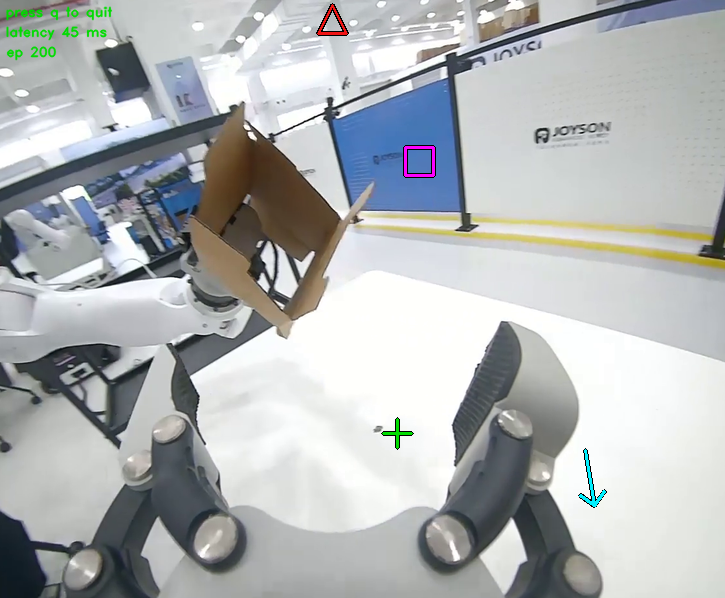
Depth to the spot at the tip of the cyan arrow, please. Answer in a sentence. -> The spot at the tip of the cyan arrow sits about 0.29 m away.
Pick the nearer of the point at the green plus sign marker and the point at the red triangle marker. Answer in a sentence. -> The nearer one is the point at the green plus sign marker.
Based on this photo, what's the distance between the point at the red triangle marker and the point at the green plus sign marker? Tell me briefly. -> Close to 6.27 m.
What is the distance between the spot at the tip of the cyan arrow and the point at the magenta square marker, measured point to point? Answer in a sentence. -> That's roughly 2.30 m.
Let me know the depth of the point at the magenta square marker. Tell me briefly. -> Somewhere near 2.26 m.
